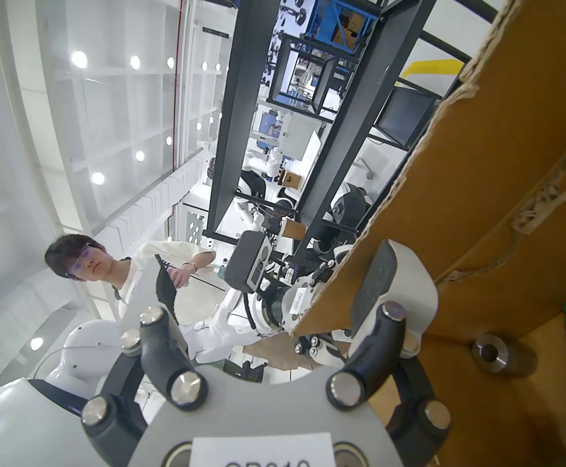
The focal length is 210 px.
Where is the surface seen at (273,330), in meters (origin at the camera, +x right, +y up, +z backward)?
(-0.001, -0.144, -0.319)

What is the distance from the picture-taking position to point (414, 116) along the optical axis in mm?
1240

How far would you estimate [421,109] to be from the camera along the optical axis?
47.10 inches

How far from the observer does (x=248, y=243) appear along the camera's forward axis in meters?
0.243

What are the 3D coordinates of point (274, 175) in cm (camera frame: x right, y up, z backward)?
(0.5, 40.1, -151.1)

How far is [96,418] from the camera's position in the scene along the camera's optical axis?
0.057 meters

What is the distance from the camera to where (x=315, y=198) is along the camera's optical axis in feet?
2.475

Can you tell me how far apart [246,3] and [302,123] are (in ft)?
9.054

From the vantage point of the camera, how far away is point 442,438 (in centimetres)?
5.6

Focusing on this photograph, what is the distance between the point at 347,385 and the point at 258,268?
188 millimetres

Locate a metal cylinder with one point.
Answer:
[499, 354]

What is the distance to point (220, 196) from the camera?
0.694 metres

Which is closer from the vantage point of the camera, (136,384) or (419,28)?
(136,384)

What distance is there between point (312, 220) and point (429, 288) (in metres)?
0.604

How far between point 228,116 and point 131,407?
587 mm

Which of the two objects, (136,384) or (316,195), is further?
(316,195)

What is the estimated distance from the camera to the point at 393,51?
1.464ft

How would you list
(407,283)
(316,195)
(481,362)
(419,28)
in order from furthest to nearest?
1. (316,195)
2. (419,28)
3. (481,362)
4. (407,283)
